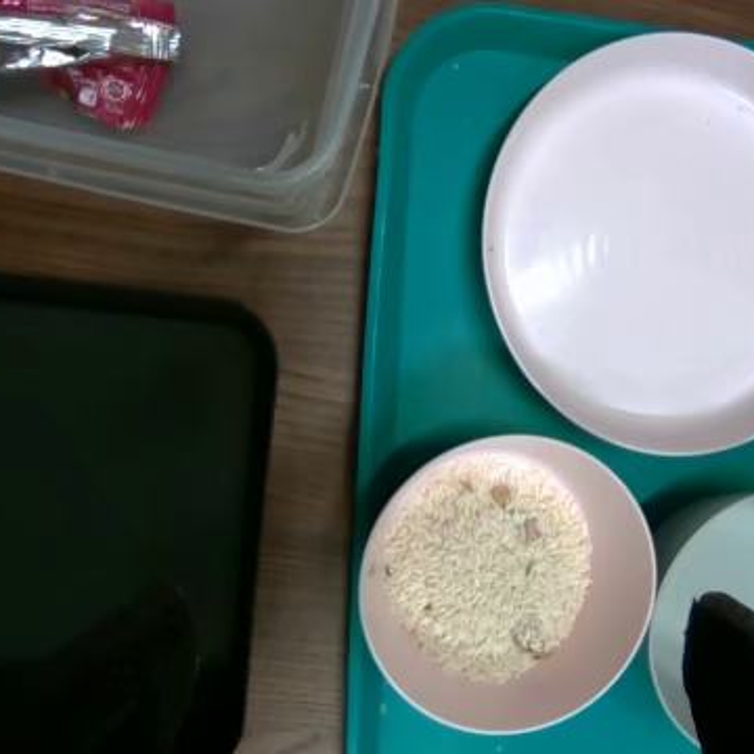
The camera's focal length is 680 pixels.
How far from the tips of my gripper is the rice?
8.0 in

